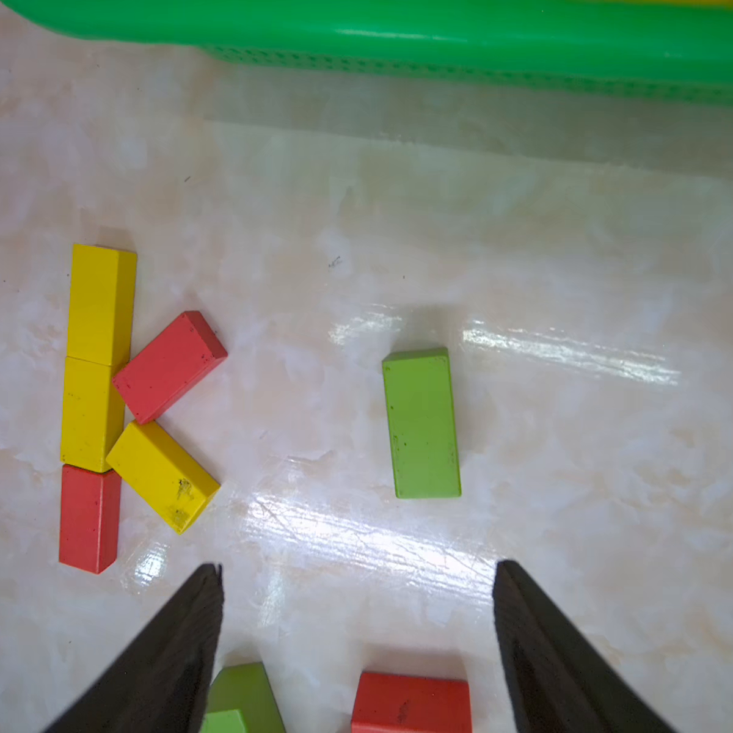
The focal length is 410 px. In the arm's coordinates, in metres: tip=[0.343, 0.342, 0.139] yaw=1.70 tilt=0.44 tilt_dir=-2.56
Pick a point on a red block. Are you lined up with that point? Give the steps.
Red block: pixel (88, 517)
Spot straight below the gripper: (396, 457)
Gap right in the image ≈ -0.187 m
Gap up in the image ≈ -0.053 m
Image right, in the arm's axes = (cos(yaw), sin(yaw)) = (cos(1.70), sin(1.70)) = (-0.129, 0.992)
Image up, in the arm's axes = (-sin(yaw), cos(yaw)) = (-0.992, -0.129)
Move = gap right · image right + gap up · image up = -0.187 · (-0.129, 0.992) + (-0.053) · (-0.992, -0.129) = (0.077, -0.179) m
Goal = tip + move = (0.343, 0.342) + (0.077, -0.179) = (0.420, 0.163) m
Distance to move = √(0.077² + (-0.179)²) = 0.195 m
Lined up (within 0.02 m)? 0.195 ≥ 0.02, so no
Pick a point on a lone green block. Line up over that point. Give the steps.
Lone green block: pixel (423, 424)
Spot straight below the gripper: (396, 457)
Gap right in the image ≈ 0.012 m
Gap up in the image ≈ 0.015 m
Image right, in the arm's axes = (cos(yaw), sin(yaw)) = (cos(1.70), sin(1.70)) = (-0.129, 0.992)
Image up, in the arm's axes = (-sin(yaw), cos(yaw)) = (-0.992, -0.129)
Move = gap right · image right + gap up · image up = 0.012 · (-0.129, 0.992) + 0.015 · (-0.992, -0.129) = (-0.016, 0.010) m
Goal = tip + move = (0.343, 0.342) + (-0.016, 0.010) = (0.327, 0.352) m
Distance to move = √((-0.016)² + 0.010²) = 0.019 m
Lined up already (within 0.02 m)? 0.019 < 0.02, so yes
